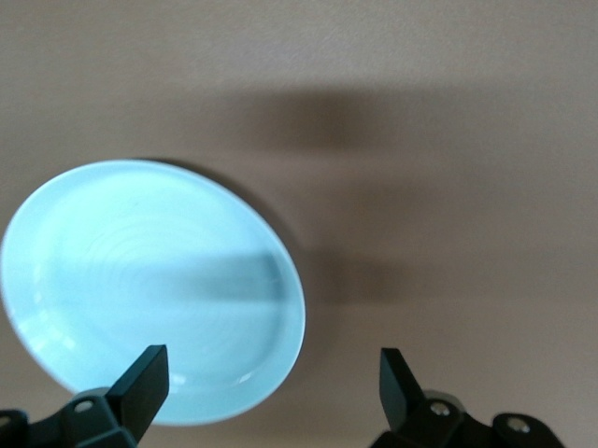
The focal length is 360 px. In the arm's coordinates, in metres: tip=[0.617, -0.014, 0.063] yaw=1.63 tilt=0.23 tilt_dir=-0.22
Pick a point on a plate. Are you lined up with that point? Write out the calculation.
Plate: at (127, 256)
Spot straight below the gripper: (288, 291)
Gap right in the image ~ -0.102 m
Gap up in the image ~ 0.018 m
Image right, in the arm's axes = (cos(yaw), sin(yaw)) = (cos(1.63), sin(1.63)) = (-0.059, 0.998)
Image up, in the arm's axes = (-sin(yaw), cos(yaw)) = (-0.998, -0.059)
Move = gap right * image right + gap up * image up = -0.102 * (-0.059, 0.998) + 0.018 * (-0.998, -0.059) = (-0.012, -0.103) m
New position = tip + move = (0.617, -0.014) + (-0.012, -0.103) = (0.605, -0.117) m
Distance to move = sqrt((-0.012)**2 + (-0.103)**2) = 0.104 m
Lined up (within 0.02 m)? 0.104 >= 0.02, so no
